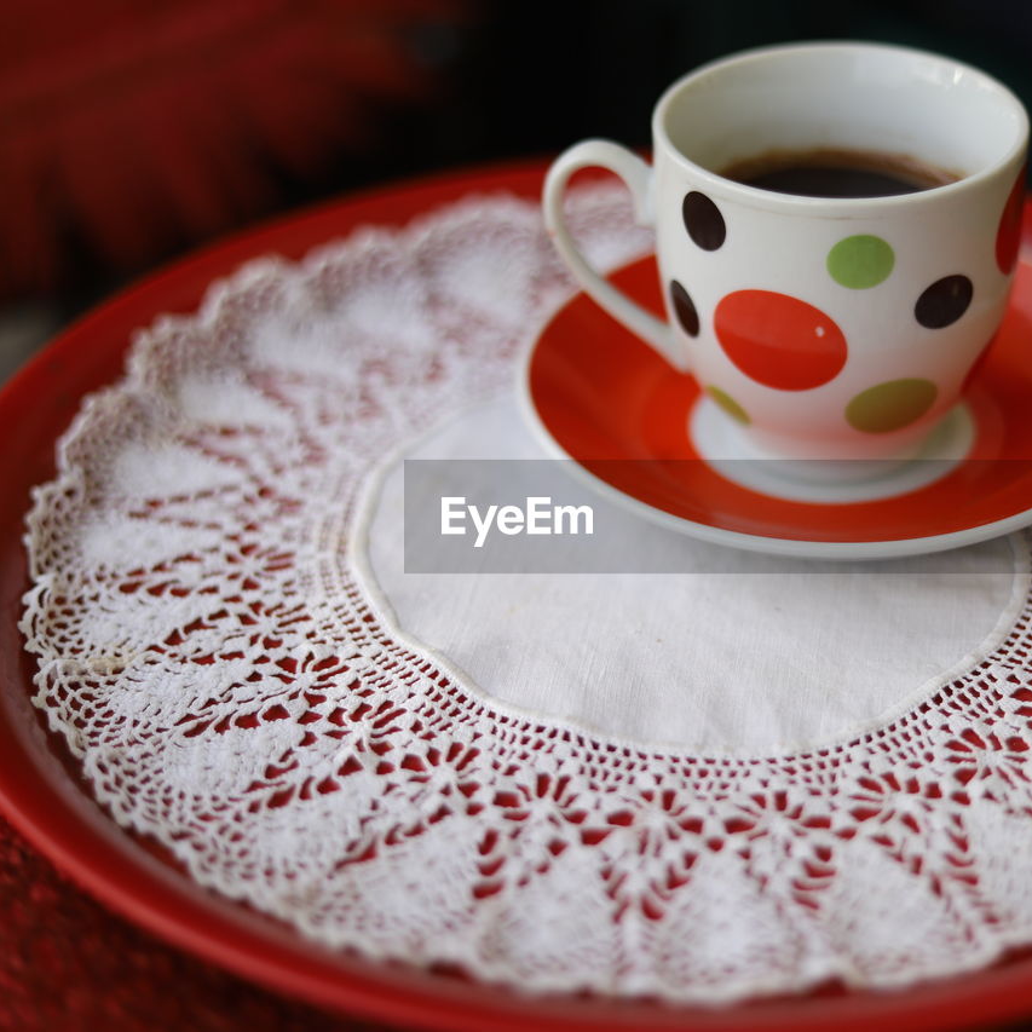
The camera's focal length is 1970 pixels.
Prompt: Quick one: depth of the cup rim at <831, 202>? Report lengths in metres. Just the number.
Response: 0.399

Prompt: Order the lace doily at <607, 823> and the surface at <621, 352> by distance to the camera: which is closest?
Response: lace doily at <607, 823>

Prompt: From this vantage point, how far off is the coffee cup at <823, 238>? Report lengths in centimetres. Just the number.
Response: 40.4

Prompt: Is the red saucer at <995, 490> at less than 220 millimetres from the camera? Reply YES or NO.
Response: NO

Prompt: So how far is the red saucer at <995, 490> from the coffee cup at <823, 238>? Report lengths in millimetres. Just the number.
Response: 73

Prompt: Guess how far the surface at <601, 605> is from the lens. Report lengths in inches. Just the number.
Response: 16.7

